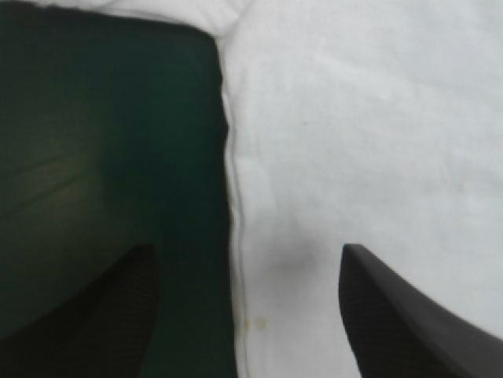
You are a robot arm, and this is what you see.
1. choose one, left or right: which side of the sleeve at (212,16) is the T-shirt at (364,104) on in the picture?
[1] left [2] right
[2] right
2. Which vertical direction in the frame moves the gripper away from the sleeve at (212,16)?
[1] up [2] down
[2] down
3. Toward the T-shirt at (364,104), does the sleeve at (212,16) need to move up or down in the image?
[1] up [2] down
[2] down
